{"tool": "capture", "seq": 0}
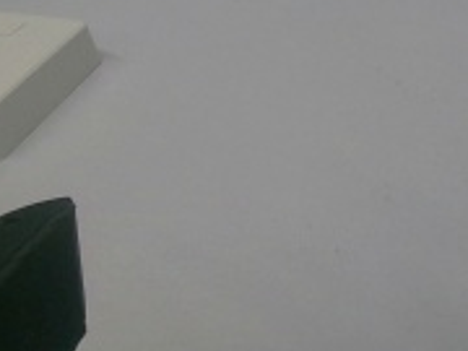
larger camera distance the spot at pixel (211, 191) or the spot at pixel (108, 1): The spot at pixel (108, 1).
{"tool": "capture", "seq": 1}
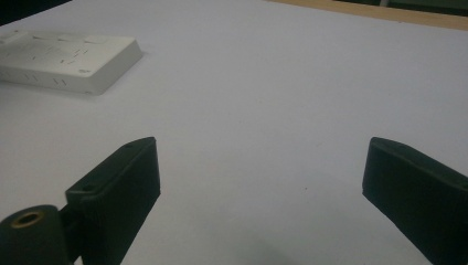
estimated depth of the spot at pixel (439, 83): 23 cm.
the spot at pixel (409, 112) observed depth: 21 cm.
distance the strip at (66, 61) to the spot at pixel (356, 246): 33 cm.
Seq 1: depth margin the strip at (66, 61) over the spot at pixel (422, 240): 20 cm.
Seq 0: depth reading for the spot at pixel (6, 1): 40 cm.
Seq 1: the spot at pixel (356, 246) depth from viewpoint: 14 cm.
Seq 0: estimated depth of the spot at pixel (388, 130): 25 cm.
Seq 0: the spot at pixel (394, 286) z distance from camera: 19 cm.
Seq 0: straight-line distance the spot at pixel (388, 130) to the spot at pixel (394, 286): 8 cm.
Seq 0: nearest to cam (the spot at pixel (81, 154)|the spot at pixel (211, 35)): The spot at pixel (81, 154).
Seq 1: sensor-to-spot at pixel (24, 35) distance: 34 cm.
